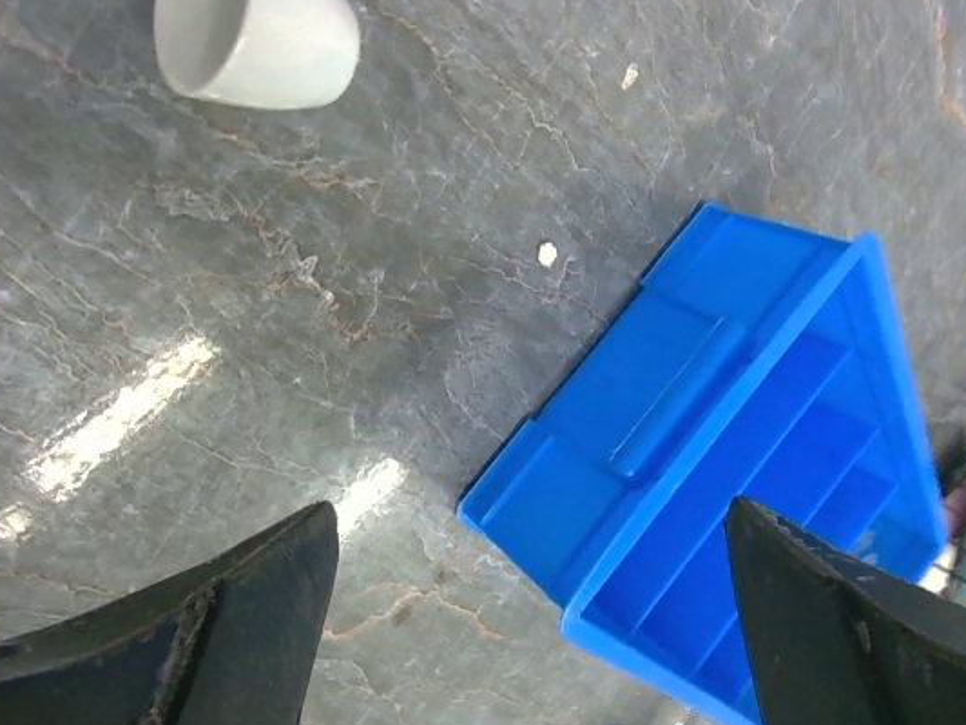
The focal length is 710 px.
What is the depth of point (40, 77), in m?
0.174
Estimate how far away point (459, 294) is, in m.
0.275
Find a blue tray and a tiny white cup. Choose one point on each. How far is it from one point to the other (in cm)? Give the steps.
Blue tray: at (751, 372), depth ~ 26.7 cm
Tiny white cup: at (240, 44), depth ~ 15.9 cm
Gap across the image ~ 16.2 cm
Depth gap = 26.7 - 15.9 = 10.8 cm
Total distance = sqrt(gap across the image**2 + depth gap**2) = sqrt(16.2**2 + 10.8**2) = 19.5 cm
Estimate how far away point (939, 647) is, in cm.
7.0
